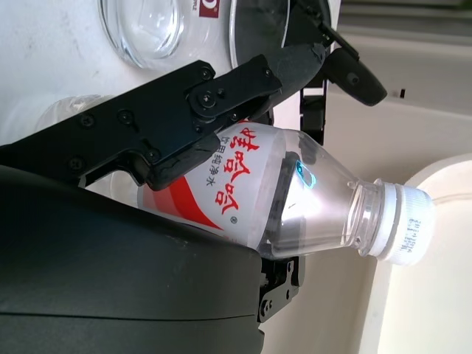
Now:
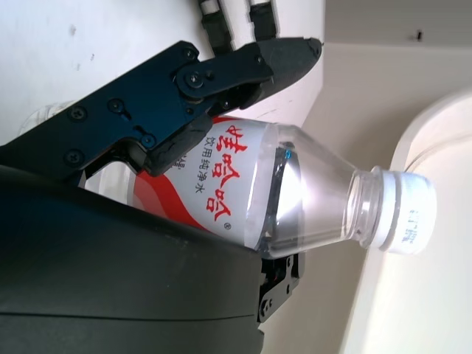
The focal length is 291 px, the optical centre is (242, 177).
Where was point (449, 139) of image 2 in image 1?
[439, 198]
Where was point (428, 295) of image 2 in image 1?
out of view
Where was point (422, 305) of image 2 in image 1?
out of view
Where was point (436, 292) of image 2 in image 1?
out of view
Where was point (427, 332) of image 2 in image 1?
out of view
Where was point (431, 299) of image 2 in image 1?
out of view
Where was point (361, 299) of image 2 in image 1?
out of view
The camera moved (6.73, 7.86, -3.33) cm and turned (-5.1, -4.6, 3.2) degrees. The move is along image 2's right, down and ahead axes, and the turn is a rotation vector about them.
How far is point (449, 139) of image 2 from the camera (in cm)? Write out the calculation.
Same point in image 1: (439, 198)
Lens distortion: small
Without the rotation = (439, 198) rotated by (5.1, 4.6, -3.2) degrees = (475, 160)
Shift in x = 475 - 449 = 26 px
Pixels from centre = 475 - 242 = 233 px
Depth = (focal length * move right - pixels from centre * move ahead) / shift = (291 * 6.73 - 233 * (-3.33)) / 26 = (1958.43 - (-775.89)) / 26 = 2734.32 / 26 = 105.2 cm
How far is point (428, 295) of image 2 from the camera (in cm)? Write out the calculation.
Same point in image 1: out of view, so can't triangulate
Depth by eye ≈ 82.8 cm
